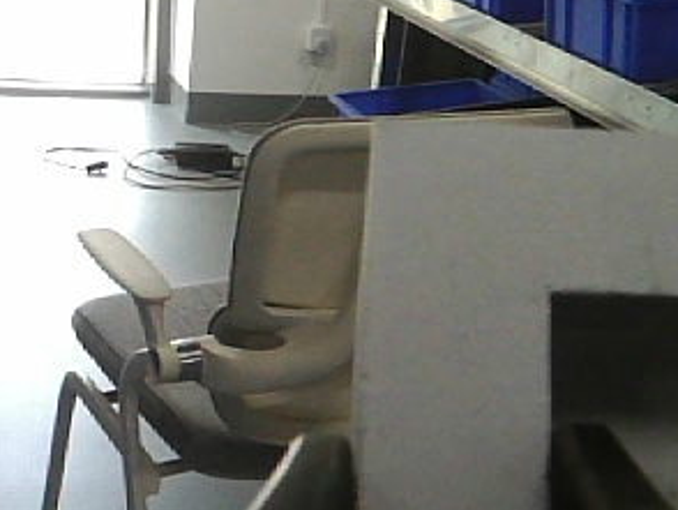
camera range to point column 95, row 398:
1.6 m.
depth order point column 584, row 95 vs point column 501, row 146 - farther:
Point column 584, row 95.
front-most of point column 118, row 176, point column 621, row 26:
Point column 621, row 26.
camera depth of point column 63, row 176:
3.4 m.
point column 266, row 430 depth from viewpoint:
1.4 m.
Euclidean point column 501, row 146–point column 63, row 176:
3.4 m.
